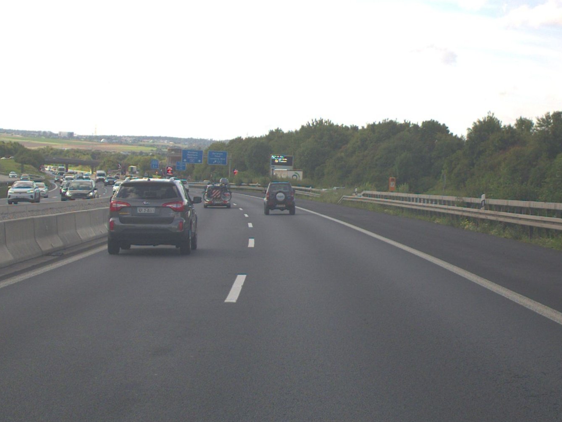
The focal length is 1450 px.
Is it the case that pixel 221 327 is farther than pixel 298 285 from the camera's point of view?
No

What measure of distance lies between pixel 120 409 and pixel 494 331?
6.28 m

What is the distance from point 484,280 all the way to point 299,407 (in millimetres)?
13946

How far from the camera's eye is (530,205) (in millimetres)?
47862

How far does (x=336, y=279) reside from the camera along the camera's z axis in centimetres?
2356

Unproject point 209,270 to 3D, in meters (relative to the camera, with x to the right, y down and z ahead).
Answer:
(-1.30, 1.06, 26.02)

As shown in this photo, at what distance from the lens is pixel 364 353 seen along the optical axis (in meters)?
13.2

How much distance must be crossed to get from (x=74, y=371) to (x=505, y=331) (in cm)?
527

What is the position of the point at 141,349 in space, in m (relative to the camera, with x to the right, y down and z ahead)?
(-1.31, 1.29, 13.58)

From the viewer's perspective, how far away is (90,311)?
689 inches

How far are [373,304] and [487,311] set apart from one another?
164 cm

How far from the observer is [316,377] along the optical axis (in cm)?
1149

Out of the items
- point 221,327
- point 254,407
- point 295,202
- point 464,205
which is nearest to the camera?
point 254,407

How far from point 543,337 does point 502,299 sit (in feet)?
14.8

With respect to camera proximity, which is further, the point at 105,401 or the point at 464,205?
the point at 464,205

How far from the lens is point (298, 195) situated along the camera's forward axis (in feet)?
247

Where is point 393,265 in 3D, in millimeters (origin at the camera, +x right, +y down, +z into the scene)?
(2130, 1028, 27566)

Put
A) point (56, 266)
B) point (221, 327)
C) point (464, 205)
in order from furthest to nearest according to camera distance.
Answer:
point (464, 205) > point (56, 266) > point (221, 327)

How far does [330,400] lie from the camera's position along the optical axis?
10358 mm

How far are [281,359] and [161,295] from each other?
7.67m

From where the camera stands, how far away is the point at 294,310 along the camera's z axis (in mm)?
17792

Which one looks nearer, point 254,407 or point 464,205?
point 254,407

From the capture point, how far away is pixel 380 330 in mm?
15293
